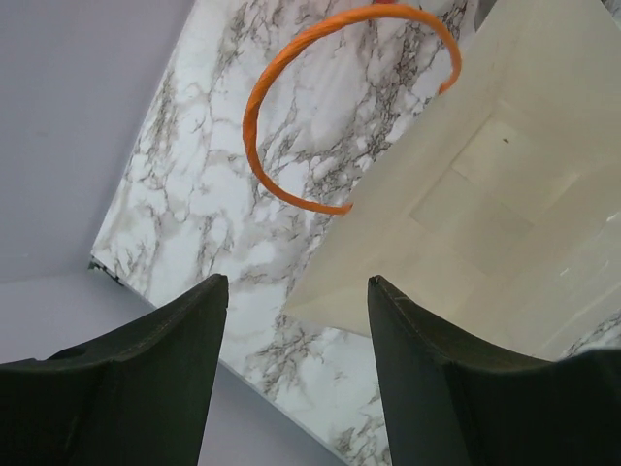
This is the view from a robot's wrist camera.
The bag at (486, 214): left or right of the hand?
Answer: right
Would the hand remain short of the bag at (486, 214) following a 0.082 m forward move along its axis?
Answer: yes
